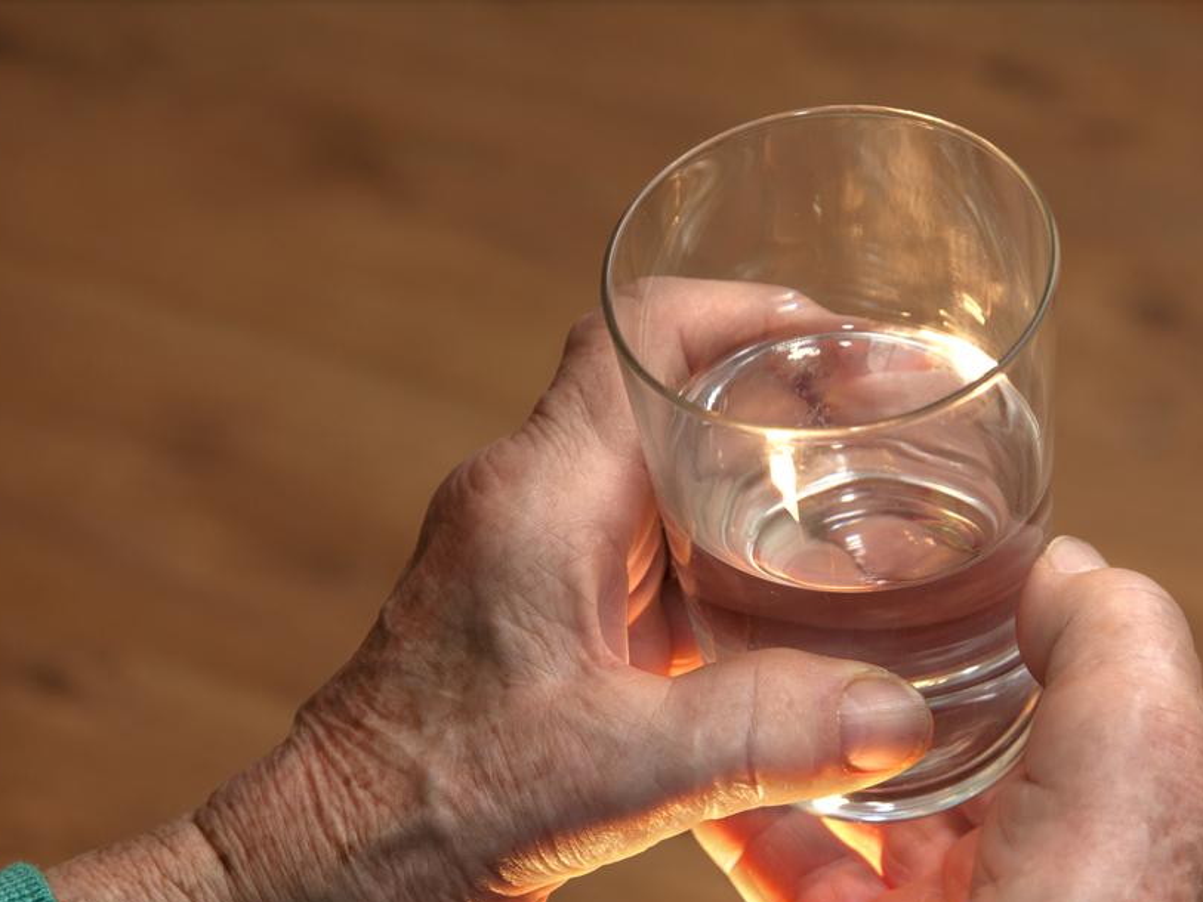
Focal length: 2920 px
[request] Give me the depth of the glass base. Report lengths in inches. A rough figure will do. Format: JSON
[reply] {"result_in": 21}
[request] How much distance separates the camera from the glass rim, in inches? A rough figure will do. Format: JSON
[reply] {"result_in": 18}
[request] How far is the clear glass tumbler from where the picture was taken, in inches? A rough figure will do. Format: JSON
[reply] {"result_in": 21}
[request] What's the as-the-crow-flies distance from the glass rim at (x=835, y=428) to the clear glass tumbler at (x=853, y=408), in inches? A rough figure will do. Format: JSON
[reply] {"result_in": 3}
